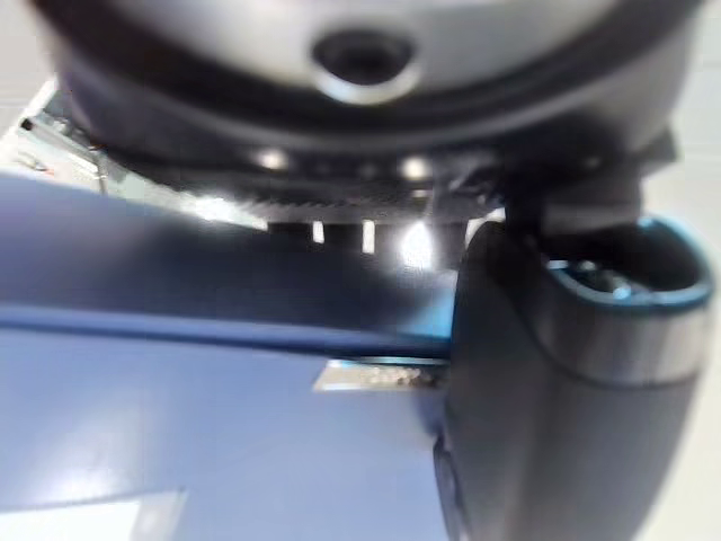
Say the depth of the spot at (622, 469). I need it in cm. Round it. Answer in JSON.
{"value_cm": 4}
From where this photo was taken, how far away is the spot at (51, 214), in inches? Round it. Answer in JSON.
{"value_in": 2}
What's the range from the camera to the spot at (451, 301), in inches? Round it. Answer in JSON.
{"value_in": 3}
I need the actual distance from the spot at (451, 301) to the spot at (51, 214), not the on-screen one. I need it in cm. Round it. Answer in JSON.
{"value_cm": 8}
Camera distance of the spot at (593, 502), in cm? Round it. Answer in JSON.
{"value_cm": 4}
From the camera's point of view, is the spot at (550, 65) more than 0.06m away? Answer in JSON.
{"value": false}
